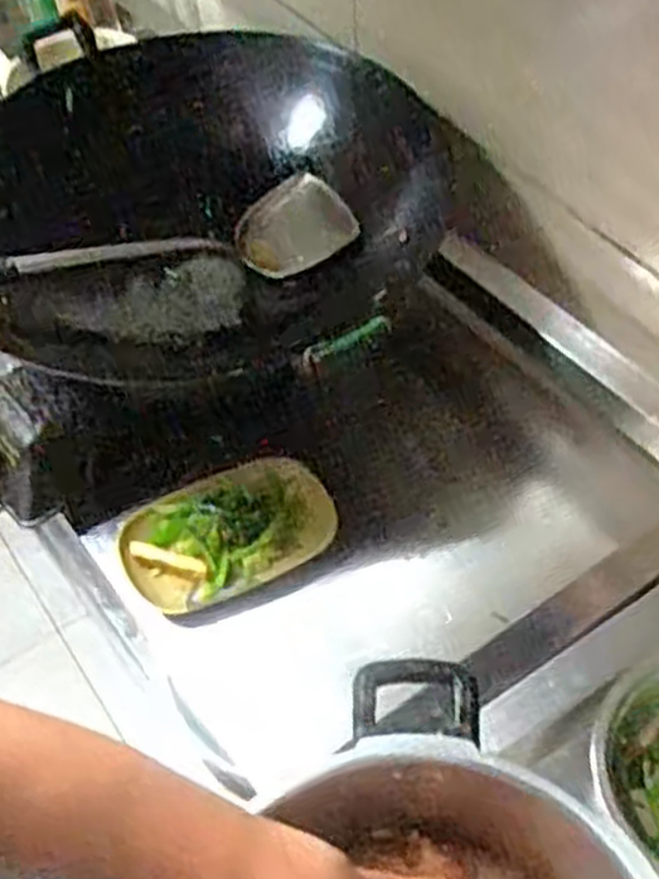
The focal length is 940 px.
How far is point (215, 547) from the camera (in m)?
0.853
